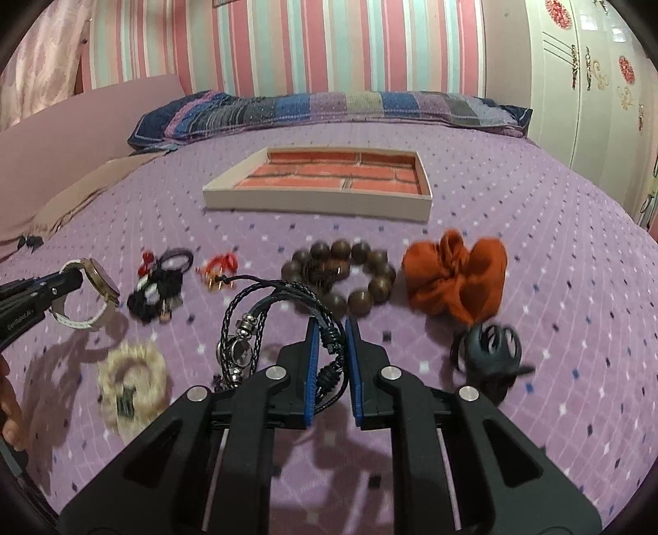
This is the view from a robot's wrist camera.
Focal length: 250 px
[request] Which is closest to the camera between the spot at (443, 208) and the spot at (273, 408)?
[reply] The spot at (273, 408)
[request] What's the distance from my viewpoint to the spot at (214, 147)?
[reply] 810 millimeters
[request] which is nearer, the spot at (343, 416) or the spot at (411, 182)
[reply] The spot at (343, 416)
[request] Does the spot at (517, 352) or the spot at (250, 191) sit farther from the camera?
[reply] The spot at (250, 191)
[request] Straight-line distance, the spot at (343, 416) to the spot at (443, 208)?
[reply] 305 millimeters
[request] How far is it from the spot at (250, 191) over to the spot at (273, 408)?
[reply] 312 millimeters
